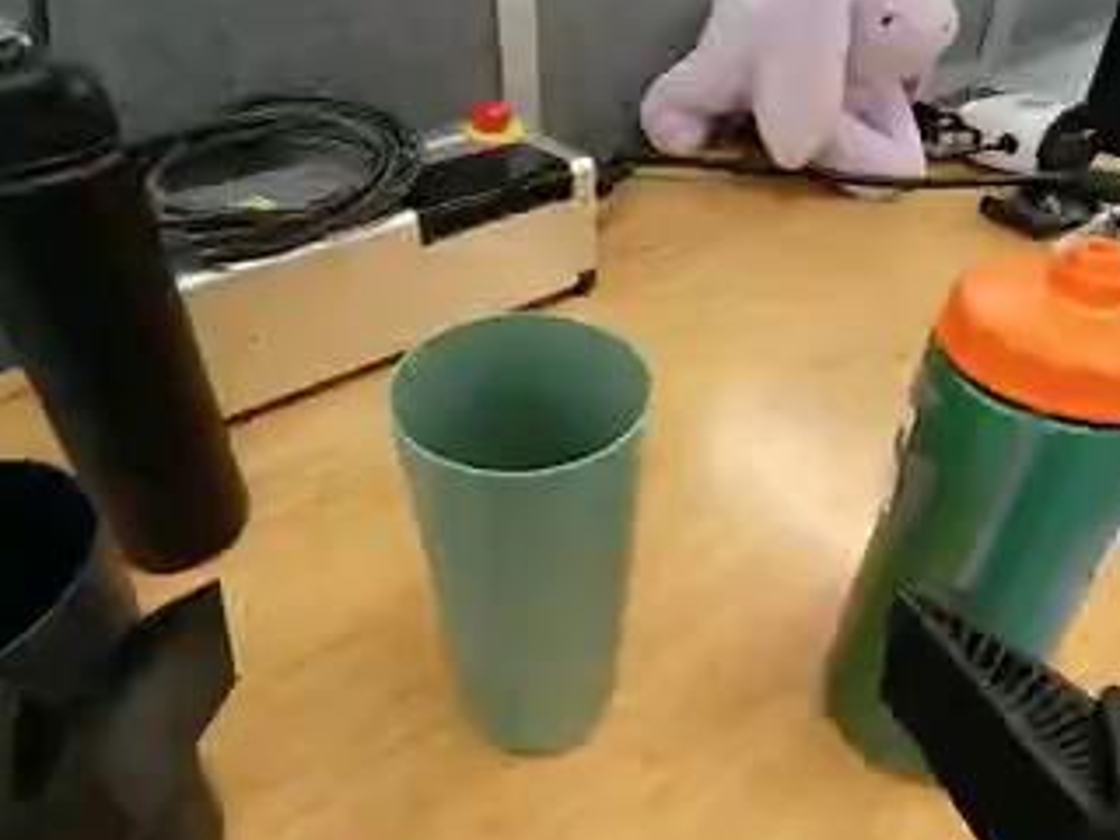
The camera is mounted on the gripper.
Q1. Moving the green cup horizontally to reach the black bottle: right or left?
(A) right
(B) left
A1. B

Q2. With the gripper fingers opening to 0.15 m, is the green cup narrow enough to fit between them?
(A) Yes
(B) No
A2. A

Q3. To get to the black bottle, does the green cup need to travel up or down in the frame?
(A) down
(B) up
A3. B

